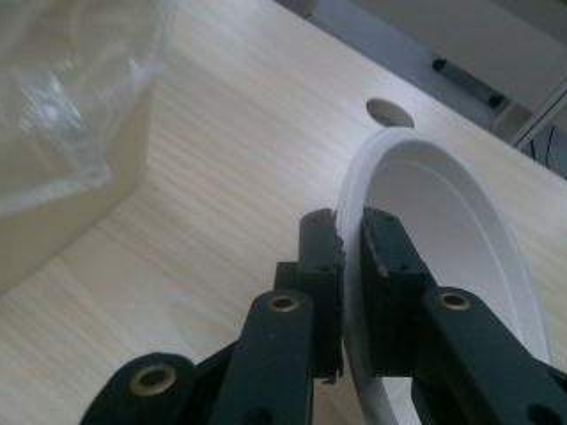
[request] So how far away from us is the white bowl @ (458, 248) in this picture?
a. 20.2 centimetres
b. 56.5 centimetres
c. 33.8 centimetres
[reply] a. 20.2 centimetres
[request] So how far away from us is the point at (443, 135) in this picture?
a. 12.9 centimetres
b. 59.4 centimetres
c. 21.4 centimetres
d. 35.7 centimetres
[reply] d. 35.7 centimetres
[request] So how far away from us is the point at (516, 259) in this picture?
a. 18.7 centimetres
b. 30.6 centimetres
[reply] a. 18.7 centimetres
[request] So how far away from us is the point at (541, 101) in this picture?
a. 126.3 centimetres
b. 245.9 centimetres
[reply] a. 126.3 centimetres
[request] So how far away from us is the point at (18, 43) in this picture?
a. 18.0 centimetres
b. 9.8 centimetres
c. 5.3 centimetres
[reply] b. 9.8 centimetres
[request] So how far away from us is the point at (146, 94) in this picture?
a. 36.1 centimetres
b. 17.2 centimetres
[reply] b. 17.2 centimetres
